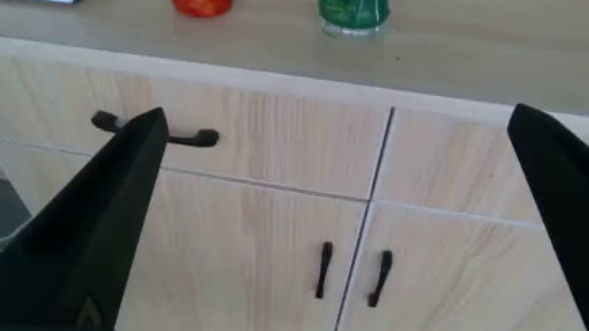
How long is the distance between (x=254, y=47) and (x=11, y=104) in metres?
0.272

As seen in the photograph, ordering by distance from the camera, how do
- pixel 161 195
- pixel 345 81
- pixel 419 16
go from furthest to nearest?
pixel 161 195, pixel 419 16, pixel 345 81

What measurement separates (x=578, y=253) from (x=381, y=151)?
325 millimetres

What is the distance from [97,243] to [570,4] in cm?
56.5

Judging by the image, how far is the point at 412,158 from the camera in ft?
1.357

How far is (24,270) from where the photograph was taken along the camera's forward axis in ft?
0.234

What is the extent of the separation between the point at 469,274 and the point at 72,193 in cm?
55.6

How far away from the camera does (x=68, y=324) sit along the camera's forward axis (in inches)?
2.79

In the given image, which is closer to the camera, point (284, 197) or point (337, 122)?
point (337, 122)

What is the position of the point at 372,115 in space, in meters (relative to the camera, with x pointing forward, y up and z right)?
(0.382, 0.043, 0.067)

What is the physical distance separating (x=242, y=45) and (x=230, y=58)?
0.90 inches

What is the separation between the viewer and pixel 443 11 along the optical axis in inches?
18.32

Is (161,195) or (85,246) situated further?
(161,195)

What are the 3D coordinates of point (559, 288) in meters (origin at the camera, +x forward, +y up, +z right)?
(0.553, -0.153, 0.330)

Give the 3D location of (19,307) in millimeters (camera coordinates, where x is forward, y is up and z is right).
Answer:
(66, -20, -39)

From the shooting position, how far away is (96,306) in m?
0.081

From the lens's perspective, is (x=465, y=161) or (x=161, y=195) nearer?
(x=465, y=161)

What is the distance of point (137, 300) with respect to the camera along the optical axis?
86.1cm

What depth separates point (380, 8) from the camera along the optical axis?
1.256 ft

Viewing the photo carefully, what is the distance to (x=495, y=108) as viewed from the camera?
0.372m

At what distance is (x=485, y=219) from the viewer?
1.534 ft

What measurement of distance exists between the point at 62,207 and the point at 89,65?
0.364m

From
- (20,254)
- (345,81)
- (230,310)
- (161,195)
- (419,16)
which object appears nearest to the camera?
(20,254)
